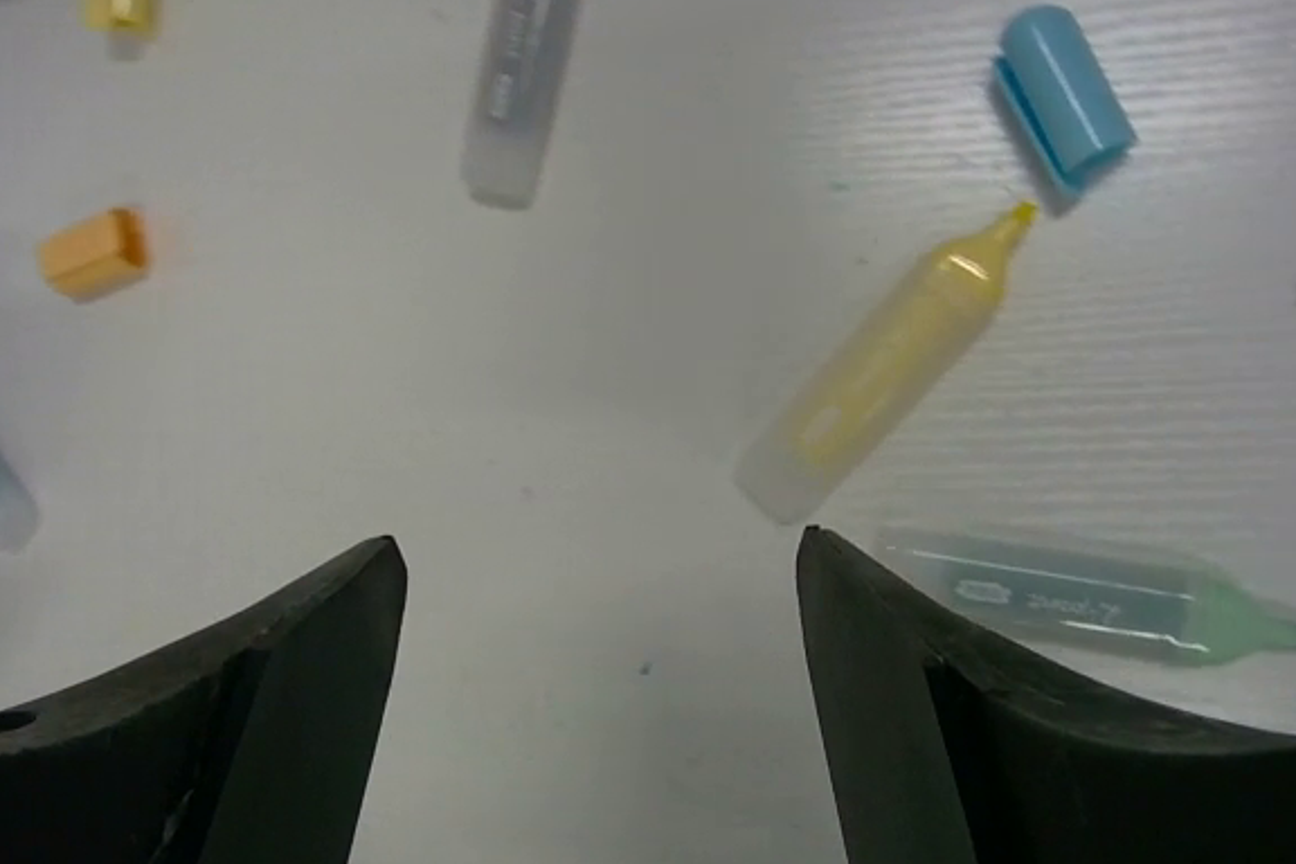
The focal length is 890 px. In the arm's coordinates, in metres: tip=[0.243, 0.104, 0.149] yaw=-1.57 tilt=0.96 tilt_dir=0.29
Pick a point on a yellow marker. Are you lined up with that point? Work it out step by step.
Yellow marker: at (948, 298)
Going straight down, the gripper lands at: (770, 516)
Offset right in the image: about 0.051 m
Offset up in the image: about 0.059 m
Image right, in the arm's axes = (cos(yaw), sin(yaw)) = (cos(-1.57), sin(-1.57)) = (0.001, -1.000)
Image up, in the arm's axes = (-sin(yaw), cos(yaw)) = (1.000, 0.001)
Move = offset right * image right + offset up * image up = 0.051 * (0.001, -1.000) + 0.059 * (1.000, 0.001) = (0.059, -0.051) m
New position = tip + move = (0.243, 0.104) + (0.059, -0.051) = (0.302, 0.053) m
Distance to move = sqrt(0.059^2 + (-0.051)^2) = 0.078 m
Lined up (within 0.02 m)? 0.078 >= 0.02, so no
